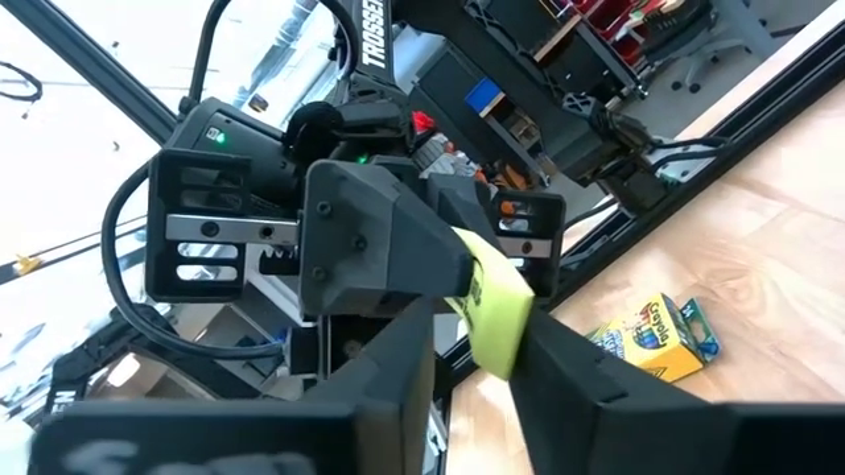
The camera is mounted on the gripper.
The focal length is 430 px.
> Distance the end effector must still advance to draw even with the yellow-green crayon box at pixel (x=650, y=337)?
About 18.9 centimeters.
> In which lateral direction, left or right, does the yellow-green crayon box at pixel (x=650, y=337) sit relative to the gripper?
That's right.
